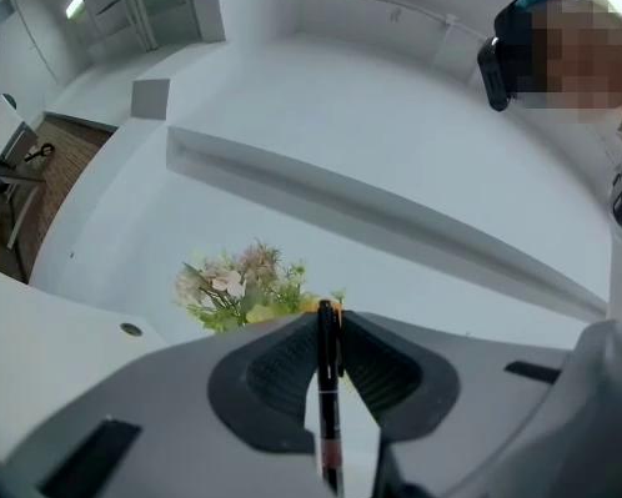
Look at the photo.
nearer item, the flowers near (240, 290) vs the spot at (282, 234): The flowers near (240, 290).
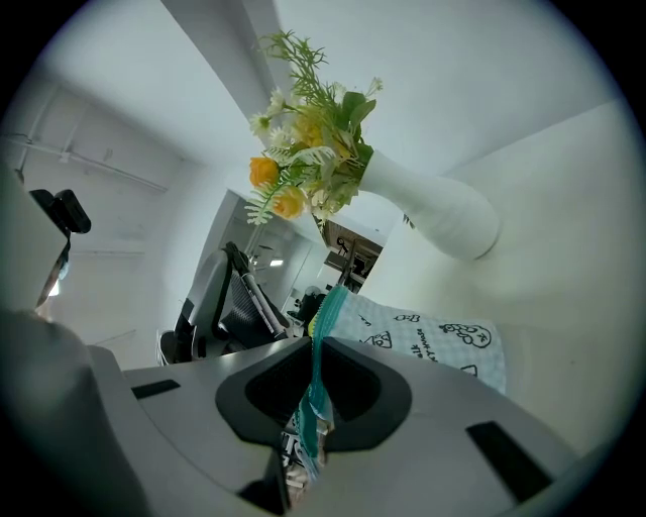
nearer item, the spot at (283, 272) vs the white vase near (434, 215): The white vase near (434, 215).
